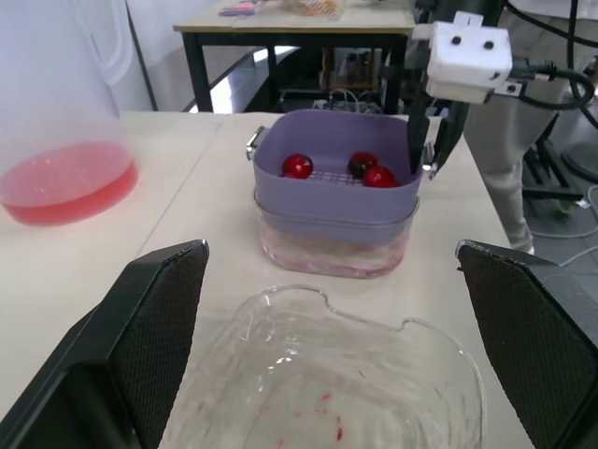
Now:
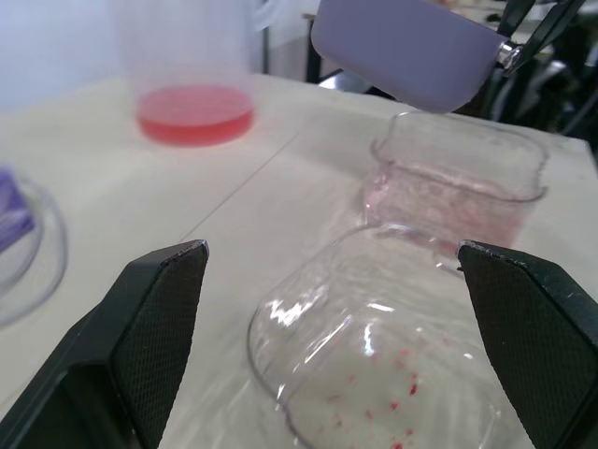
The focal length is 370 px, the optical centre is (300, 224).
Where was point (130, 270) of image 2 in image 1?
on the gripper
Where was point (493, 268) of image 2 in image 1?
on the gripper
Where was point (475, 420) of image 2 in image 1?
[397, 445]
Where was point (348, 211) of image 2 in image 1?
[250, 257]
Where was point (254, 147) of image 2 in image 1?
[145, 203]
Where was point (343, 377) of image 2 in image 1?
[273, 444]
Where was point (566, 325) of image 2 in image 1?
on the gripper
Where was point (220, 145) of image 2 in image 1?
[108, 210]
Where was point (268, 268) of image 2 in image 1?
hidden
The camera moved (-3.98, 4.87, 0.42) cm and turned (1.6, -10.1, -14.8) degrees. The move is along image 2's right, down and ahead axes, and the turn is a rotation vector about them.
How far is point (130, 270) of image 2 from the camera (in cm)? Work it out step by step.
Match in image 1: it moves with the camera, so can't triangulate
Depth by eye ≈ 7.3 cm
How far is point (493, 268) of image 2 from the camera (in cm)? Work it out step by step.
Match in image 1: it moves with the camera, so can't triangulate
Depth by eye ≈ 8.4 cm
